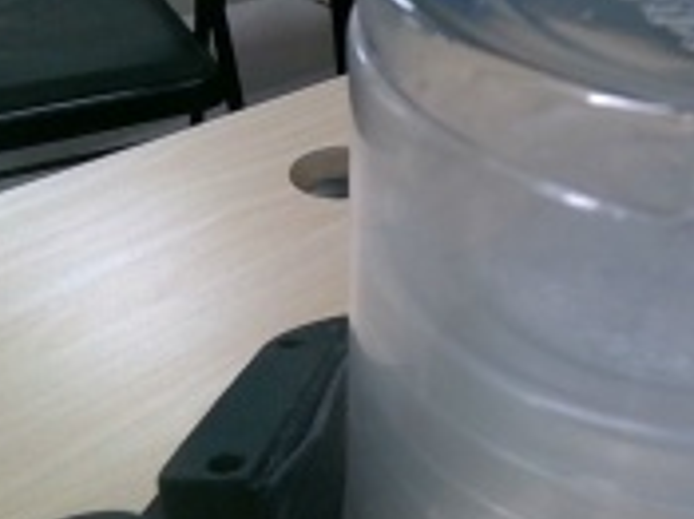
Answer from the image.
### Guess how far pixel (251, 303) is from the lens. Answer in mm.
about 352 mm

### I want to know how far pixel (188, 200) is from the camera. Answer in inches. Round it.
about 16 in

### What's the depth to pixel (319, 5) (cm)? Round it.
about 194 cm

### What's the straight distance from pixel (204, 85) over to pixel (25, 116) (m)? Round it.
about 0.20 m

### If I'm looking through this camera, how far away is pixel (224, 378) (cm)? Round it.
about 32 cm

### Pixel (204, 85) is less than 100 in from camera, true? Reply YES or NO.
YES

